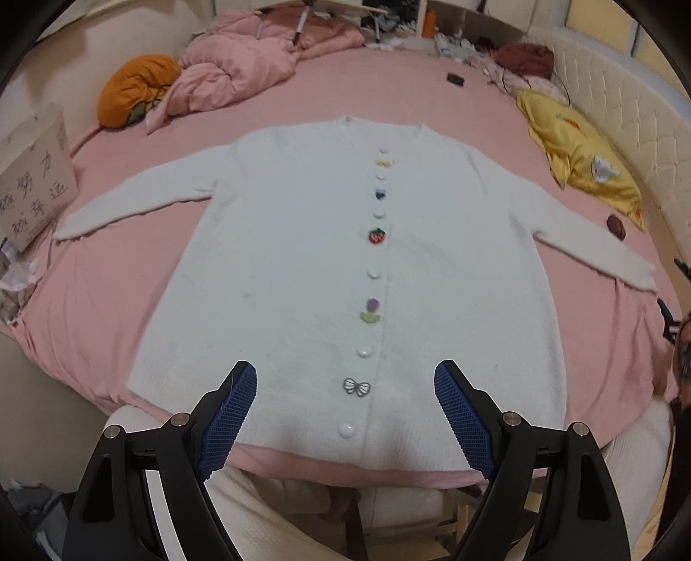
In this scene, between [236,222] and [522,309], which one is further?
[236,222]

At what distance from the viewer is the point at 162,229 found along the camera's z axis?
13.01 inches

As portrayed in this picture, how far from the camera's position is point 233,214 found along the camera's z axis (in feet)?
1.097

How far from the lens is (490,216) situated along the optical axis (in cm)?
34.9

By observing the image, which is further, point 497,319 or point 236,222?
point 236,222

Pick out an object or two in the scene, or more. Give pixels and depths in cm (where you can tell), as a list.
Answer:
- white cardigan (302, 259): 30.3 cm
- cardboard box (37, 181)
- crumpled pink quilt (242, 74)
- padded headboard (626, 108)
- yellow pillow (579, 160)
- pink bed (108, 281)

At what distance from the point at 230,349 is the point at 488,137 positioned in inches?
27.13

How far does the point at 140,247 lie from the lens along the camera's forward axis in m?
0.314

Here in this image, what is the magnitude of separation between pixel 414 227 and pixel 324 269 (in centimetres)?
13.2

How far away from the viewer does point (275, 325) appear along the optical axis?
0.265 m

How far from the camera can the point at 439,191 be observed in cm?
36.8

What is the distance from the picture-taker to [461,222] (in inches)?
13.43

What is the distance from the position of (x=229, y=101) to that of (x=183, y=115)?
0.152 meters

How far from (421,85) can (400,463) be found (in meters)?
0.968

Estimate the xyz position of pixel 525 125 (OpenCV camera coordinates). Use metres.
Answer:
(0.593, -0.554, 0.589)

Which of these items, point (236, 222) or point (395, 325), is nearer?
point (395, 325)

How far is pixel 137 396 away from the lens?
209 mm

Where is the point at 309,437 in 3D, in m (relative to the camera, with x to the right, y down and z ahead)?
(-0.032, 0.131, 0.217)
